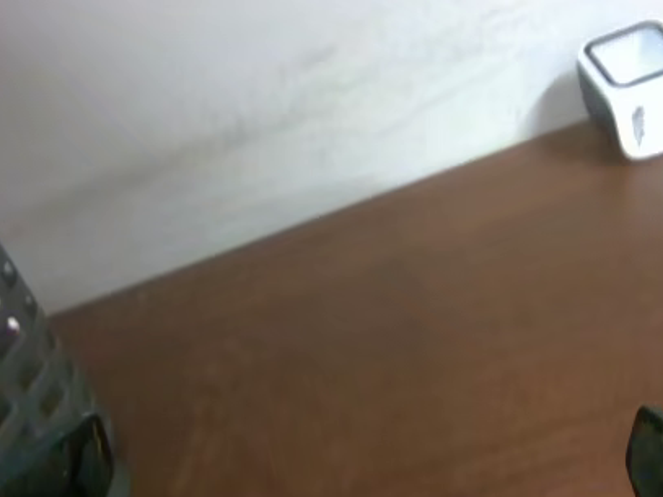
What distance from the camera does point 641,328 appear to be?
30.9cm

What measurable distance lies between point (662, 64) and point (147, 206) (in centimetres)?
57.4

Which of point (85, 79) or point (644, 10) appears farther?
point (85, 79)

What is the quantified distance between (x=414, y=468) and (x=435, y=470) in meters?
0.013

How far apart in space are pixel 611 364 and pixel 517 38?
1.275 feet

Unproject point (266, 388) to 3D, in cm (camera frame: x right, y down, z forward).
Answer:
(-5.0, 10.8, 41.4)

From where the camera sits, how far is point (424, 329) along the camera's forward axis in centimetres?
39.5

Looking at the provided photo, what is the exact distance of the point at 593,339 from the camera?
1.039 feet

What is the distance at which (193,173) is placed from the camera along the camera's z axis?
642 mm

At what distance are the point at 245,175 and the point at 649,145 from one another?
1.408 feet

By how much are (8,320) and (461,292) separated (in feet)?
0.980

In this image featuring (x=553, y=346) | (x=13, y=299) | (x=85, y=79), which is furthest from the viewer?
(x=85, y=79)

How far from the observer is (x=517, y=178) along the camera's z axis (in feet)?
1.751

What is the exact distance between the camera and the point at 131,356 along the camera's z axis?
0.550m

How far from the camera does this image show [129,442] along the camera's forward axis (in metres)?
0.430

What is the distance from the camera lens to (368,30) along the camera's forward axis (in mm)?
554

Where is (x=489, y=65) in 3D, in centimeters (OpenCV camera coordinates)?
(17.2, -19.9, 56.5)

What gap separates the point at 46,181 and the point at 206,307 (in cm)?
26.2

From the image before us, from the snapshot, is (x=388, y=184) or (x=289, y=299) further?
(x=388, y=184)

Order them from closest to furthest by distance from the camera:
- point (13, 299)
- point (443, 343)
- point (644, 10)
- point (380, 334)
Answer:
point (13, 299) → point (443, 343) → point (380, 334) → point (644, 10)

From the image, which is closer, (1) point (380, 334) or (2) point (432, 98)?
(1) point (380, 334)

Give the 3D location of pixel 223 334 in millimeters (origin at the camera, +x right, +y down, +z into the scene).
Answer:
(-101, 82, 512)

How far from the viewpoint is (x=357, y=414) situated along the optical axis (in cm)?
35.0
